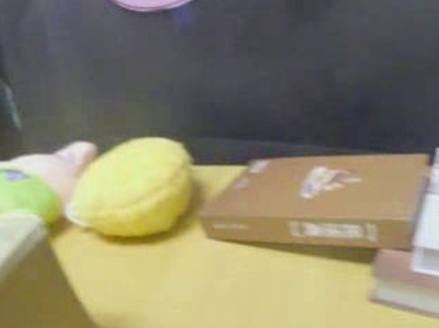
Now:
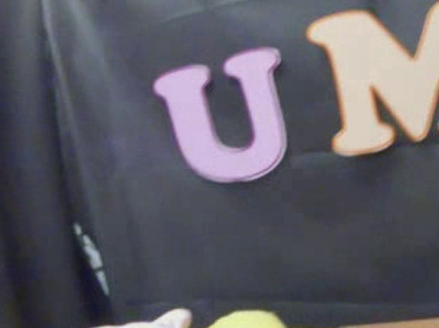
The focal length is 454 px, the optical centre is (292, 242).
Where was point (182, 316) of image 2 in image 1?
[84, 149]
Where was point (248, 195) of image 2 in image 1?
[167, 24]
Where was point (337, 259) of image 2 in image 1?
[260, 99]
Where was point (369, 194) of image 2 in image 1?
[299, 24]
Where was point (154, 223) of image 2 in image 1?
[68, 65]
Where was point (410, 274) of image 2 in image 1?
[341, 119]
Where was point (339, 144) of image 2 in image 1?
out of view
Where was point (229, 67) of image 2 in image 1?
out of view
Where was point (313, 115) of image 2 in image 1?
out of view
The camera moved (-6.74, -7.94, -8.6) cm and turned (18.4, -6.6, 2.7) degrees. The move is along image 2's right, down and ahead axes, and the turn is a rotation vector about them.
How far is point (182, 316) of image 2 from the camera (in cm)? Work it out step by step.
Same point in image 1: (84, 149)
Lens distortion: too large to triangulate
Depth ≈ 88.6 cm
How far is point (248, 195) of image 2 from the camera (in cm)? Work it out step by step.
Same point in image 1: (167, 24)
Lens distortion: too large to triangulate
Depth ≈ 101.9 cm
